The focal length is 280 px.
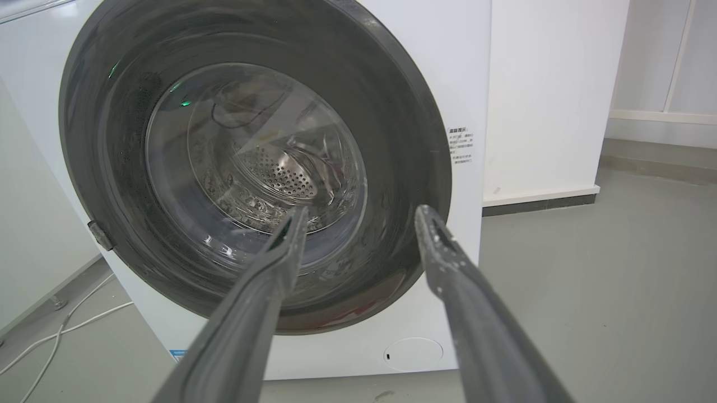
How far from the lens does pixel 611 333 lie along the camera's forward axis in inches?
22.14

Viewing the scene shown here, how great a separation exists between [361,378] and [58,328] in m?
1.047

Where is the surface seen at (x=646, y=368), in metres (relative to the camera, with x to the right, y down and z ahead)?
(0.546, 0.316, 0.481)

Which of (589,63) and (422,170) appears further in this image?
(589,63)

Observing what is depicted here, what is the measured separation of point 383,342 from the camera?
1.639 ft

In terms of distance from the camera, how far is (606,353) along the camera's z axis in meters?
0.532

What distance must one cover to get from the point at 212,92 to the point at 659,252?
1099 millimetres

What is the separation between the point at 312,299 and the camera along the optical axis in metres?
0.411

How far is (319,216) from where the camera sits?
1.403 ft

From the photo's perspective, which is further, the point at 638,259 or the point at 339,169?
the point at 638,259

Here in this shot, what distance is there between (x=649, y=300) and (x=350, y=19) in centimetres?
85.5

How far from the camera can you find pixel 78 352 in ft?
2.537

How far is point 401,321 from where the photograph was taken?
0.468 meters

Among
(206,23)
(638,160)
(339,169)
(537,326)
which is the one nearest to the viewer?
(206,23)

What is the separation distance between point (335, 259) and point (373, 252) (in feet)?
0.207

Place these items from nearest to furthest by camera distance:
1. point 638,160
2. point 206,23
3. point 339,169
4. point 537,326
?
point 206,23 → point 339,169 → point 537,326 → point 638,160

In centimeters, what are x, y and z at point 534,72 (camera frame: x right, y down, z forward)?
(48.4, -34.8, 73.3)

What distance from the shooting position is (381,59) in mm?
253

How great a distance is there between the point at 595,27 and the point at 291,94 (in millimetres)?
833

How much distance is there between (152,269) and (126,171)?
0.493ft

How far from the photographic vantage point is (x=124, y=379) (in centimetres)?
67.6

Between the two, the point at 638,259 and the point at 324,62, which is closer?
the point at 324,62

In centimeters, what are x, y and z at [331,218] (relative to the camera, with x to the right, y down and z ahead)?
(-3.7, 2.6, 41.4)
